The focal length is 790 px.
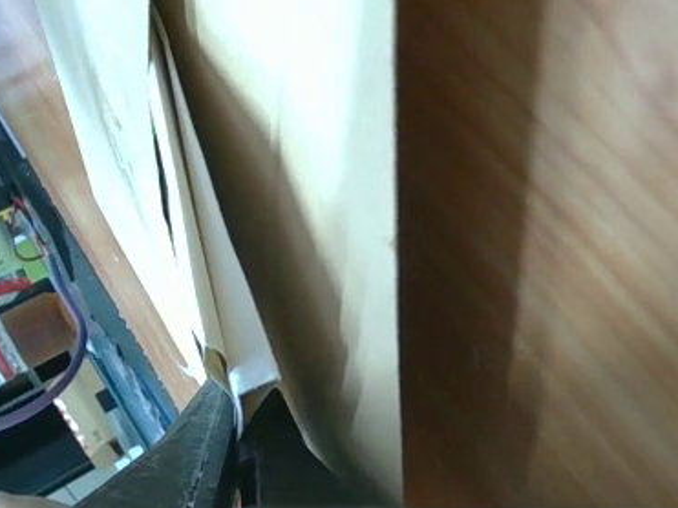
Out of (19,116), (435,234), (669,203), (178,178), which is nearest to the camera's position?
(669,203)

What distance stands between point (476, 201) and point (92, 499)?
5.4 cm

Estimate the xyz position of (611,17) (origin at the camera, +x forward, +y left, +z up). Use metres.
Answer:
(0.048, -0.016, 0.014)

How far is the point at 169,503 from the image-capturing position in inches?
3.30

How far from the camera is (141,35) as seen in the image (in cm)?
12.6

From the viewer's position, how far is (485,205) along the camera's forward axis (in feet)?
0.23

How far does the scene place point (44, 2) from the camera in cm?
19.1

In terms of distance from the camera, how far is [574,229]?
0.06m

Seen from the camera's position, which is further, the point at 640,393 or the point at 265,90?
the point at 265,90

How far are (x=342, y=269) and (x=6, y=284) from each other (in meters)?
0.99

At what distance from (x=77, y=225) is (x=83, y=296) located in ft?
0.59

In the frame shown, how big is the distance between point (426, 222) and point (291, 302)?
0.134 feet

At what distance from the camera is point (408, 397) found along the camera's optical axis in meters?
0.11

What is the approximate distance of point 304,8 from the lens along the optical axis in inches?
3.02

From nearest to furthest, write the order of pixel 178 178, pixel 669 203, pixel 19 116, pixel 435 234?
pixel 669 203, pixel 435 234, pixel 178 178, pixel 19 116

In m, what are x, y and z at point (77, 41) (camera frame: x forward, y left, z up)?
(0.178, 0.060, 0.049)

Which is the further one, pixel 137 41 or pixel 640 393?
pixel 137 41

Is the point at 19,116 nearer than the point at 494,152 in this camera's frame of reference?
No

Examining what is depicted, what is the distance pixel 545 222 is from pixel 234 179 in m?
0.07

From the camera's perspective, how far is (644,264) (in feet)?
0.18

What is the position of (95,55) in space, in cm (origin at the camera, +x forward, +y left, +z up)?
(16.7, 5.2, 4.2)

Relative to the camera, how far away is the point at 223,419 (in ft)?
0.39
